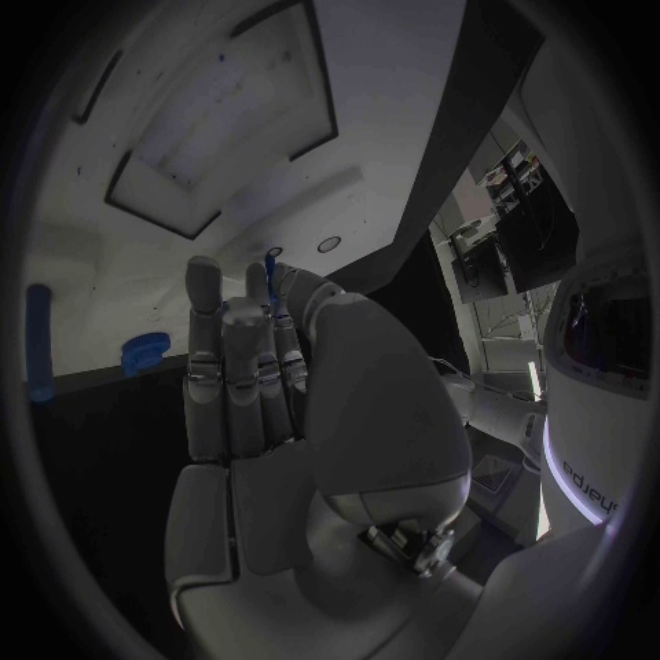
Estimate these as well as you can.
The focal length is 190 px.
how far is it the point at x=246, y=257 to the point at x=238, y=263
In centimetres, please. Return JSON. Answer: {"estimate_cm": 0.7}
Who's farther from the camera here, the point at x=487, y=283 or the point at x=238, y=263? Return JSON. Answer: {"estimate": "point at x=487, y=283"}
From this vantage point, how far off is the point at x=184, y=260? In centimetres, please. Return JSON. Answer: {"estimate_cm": 9.1}
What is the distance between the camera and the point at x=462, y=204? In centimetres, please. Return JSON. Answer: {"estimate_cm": 103.8}
